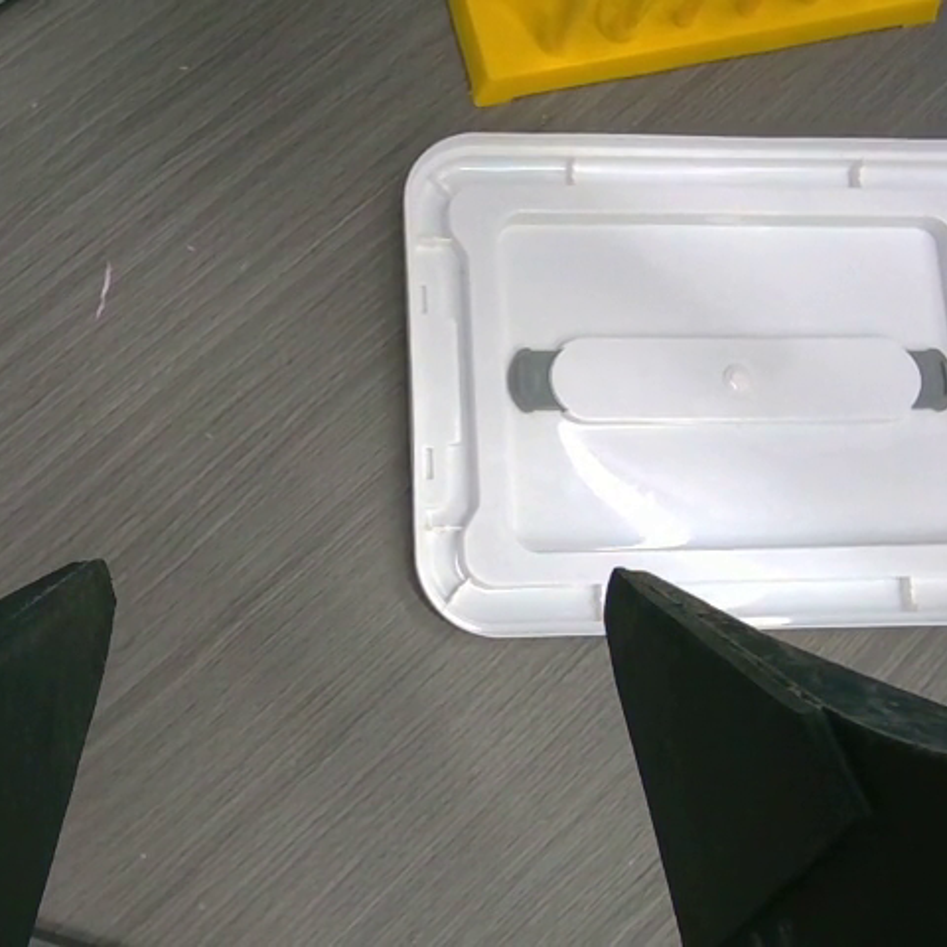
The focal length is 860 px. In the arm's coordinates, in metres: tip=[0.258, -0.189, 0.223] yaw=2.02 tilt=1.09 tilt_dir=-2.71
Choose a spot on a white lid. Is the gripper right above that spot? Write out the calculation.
White lid: at (744, 399)
Where the gripper would land: (340, 626)
Gap right in the image ≈ 0.178 m
Gap up in the image ≈ 0.100 m
Image right, in the arm's axes = (cos(yaw), sin(yaw)) = (cos(2.02), sin(2.02)) = (-0.434, 0.901)
Image up, in the arm's axes = (-sin(yaw), cos(yaw)) = (-0.901, -0.434)
Move = gap right * image right + gap up * image up = 0.178 * (-0.434, 0.901) + 0.100 * (-0.901, -0.434) = (-0.167, 0.117) m
Goal = tip + move = (0.258, -0.189) + (-0.167, 0.117) = (0.091, -0.072) m
Length of the move = sqrt((-0.167)^2 + 0.117^2) = 0.204 m
Lined up (within 0.02 m)? 0.204 >= 0.02, so no
